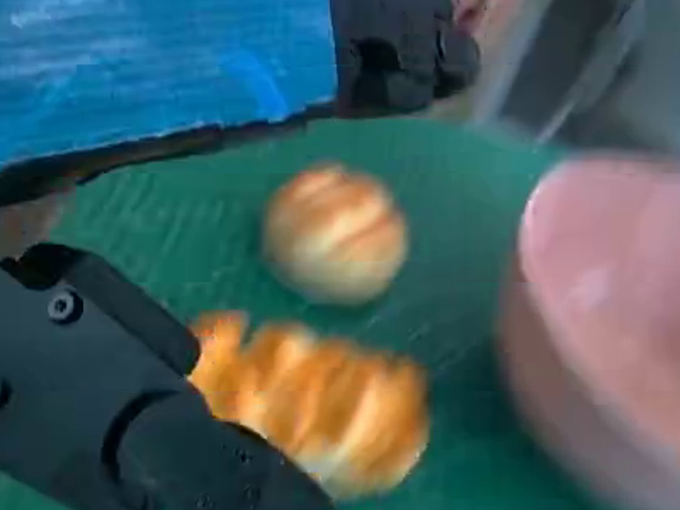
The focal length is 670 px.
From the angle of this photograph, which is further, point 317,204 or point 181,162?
point 181,162

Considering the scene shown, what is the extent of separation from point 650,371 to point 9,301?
0.375 meters

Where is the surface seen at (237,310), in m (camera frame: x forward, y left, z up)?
(0.344, 0.053, -0.028)

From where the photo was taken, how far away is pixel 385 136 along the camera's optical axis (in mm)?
489

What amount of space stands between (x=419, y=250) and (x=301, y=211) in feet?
0.366

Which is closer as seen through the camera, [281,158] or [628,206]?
[628,206]

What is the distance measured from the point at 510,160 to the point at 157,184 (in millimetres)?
269

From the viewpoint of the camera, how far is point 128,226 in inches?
14.32

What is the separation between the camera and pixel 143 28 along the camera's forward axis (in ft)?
0.207

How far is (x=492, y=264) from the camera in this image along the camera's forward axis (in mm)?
420

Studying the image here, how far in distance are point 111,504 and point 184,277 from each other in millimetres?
269

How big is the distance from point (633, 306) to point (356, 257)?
180 mm

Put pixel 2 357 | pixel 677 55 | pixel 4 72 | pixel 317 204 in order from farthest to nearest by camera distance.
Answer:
pixel 677 55
pixel 317 204
pixel 2 357
pixel 4 72

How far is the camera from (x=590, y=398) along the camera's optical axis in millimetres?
234

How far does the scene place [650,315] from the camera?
38.7 centimetres

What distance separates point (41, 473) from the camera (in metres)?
0.081

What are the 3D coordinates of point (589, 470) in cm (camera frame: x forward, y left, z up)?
(25.5, -9.5, -8.2)

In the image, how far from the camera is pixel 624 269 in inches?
15.12

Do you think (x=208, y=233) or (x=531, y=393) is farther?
(x=208, y=233)

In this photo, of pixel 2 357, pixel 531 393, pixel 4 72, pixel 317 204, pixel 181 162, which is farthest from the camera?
pixel 181 162

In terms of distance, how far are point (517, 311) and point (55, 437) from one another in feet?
0.691

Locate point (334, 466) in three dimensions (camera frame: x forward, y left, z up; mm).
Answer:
(251, 2, -79)

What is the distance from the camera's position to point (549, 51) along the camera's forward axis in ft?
4.401
